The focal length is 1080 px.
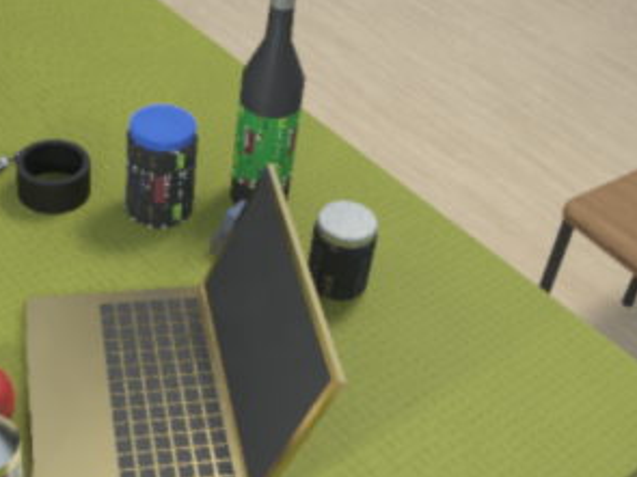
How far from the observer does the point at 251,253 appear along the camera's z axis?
1137mm

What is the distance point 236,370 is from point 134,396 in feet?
0.36

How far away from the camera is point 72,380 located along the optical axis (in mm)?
1114

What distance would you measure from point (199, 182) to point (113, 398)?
0.39 m

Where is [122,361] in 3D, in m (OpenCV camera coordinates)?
(-0.210, 0.132, 1.143)

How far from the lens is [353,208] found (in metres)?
1.25

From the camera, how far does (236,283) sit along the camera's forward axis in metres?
1.16

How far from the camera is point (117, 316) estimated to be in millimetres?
1191

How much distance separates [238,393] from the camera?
3.604 feet

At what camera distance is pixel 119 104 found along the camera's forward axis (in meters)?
1.51

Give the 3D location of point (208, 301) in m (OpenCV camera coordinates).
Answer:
(-0.125, 0.071, 1.214)

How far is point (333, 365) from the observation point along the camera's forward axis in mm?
945

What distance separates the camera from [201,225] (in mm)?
1343

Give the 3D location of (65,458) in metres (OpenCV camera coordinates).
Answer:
(-0.246, 0.215, 1.041)

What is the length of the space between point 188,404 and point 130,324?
12.8cm

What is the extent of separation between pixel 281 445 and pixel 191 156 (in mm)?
415
